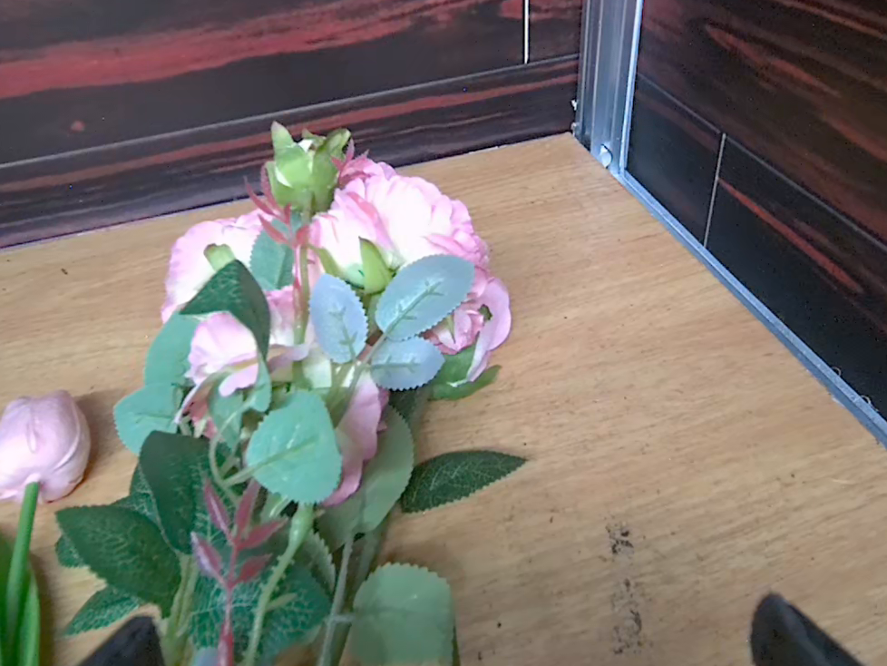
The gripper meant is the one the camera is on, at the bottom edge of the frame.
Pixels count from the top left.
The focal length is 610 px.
What is the projected distance from the fingertips to the tulip bud at (36, 446) along the approach direction?
About 12.9 cm.

How far the fingers are from the pale pink flowers at (393, 228)?
My estimate: 14.4 cm.

How far do I shift left or right to line up with the tulip bud at (36, 446)?
From here, 16.6 cm left.

